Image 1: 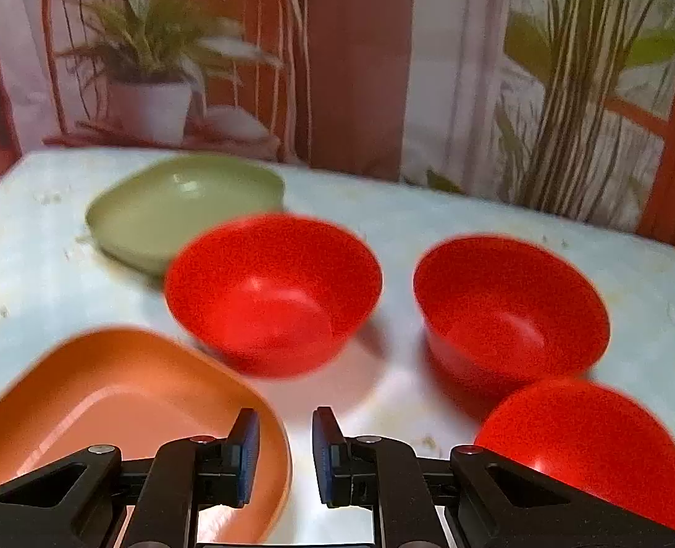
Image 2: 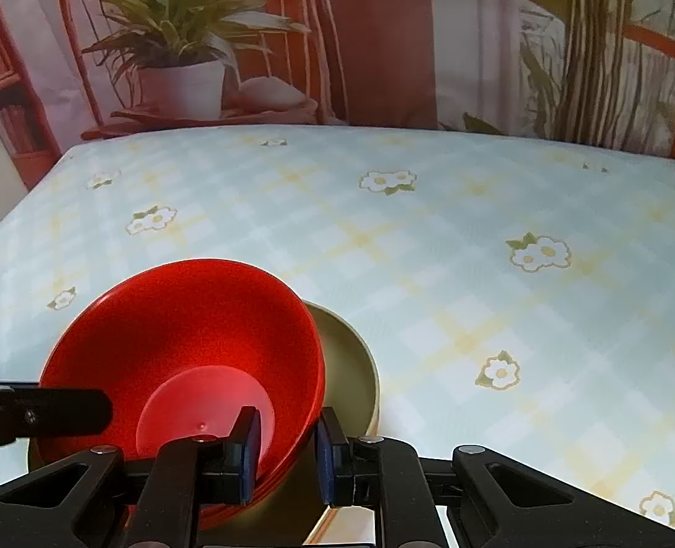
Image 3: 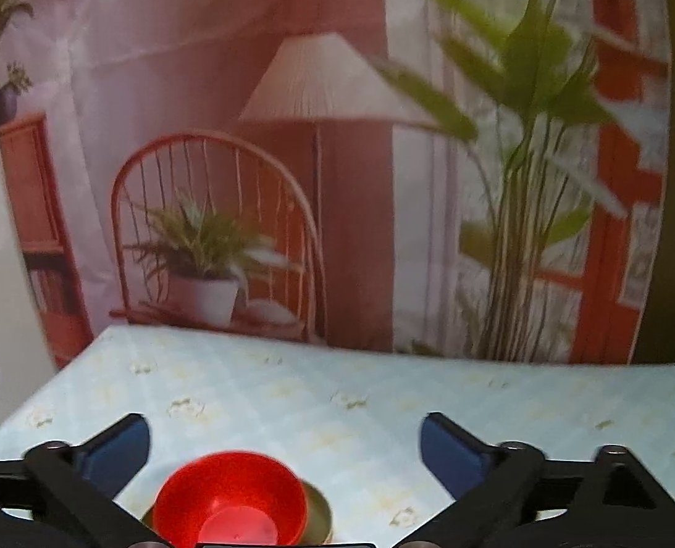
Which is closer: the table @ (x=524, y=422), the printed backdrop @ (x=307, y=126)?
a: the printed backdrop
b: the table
b
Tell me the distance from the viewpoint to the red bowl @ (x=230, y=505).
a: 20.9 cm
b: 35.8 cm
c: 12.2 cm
b
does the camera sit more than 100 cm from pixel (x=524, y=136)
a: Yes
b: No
b
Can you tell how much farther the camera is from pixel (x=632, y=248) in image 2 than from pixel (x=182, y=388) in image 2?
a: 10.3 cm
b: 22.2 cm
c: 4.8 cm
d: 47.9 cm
a
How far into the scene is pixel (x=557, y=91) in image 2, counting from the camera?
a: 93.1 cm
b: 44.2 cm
b
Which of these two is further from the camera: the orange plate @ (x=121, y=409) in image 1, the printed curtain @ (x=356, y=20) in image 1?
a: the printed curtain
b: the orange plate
a
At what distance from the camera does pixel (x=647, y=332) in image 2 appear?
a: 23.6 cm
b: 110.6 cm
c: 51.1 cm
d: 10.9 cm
a
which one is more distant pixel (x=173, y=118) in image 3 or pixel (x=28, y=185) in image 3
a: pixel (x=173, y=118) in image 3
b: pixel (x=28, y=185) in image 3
b
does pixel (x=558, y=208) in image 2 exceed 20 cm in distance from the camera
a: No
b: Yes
b
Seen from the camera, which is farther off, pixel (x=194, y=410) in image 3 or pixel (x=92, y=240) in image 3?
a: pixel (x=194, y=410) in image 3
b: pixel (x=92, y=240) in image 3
b
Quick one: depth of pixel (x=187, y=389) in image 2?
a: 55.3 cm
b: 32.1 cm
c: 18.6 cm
c
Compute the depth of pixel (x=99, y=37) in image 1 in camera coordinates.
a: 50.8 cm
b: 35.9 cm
a
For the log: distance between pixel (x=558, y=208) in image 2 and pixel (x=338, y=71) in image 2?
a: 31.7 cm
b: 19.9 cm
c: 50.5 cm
a
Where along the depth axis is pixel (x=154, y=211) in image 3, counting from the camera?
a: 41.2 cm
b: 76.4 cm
b
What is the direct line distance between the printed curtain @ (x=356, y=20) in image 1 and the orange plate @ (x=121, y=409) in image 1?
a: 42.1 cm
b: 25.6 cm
a
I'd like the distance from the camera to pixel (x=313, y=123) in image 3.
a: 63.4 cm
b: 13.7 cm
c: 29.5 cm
a
